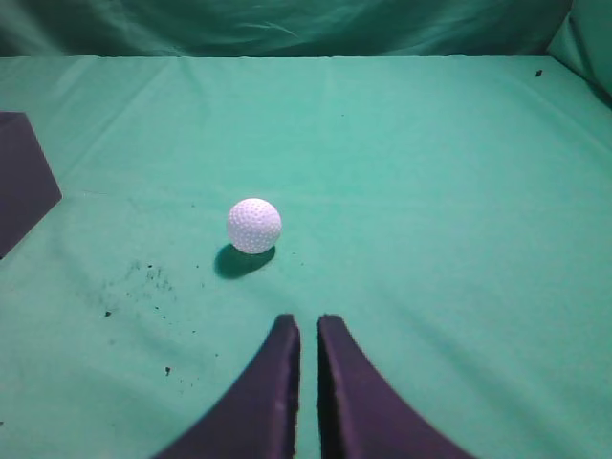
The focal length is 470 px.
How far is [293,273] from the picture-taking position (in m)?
0.323

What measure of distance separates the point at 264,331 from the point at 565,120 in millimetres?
392

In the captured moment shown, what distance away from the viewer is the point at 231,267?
330 mm

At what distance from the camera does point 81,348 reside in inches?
11.05

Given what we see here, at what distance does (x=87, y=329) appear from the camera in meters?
0.293

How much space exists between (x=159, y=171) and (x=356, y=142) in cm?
19.1

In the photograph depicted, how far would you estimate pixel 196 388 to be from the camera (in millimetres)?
256

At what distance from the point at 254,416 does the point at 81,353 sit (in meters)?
0.246

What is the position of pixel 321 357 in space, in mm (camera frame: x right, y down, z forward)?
(3, 30, 98)

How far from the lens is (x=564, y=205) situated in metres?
0.374

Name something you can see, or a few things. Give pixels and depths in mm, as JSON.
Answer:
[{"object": "cube", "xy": [21, 177], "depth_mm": 363}, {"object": "green cloth", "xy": [430, 192], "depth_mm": 392}, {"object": "ball", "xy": [254, 226], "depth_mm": 315}]

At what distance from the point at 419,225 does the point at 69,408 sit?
25.6 cm

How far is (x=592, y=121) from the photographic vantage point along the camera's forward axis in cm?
48.3

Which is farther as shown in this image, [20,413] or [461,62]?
[461,62]

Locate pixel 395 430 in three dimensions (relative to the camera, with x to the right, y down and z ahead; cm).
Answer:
(1.3, 3.2, 6.9)

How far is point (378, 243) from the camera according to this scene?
0.344 m

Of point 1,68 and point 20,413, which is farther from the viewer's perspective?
point 1,68

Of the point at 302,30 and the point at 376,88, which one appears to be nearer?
the point at 376,88
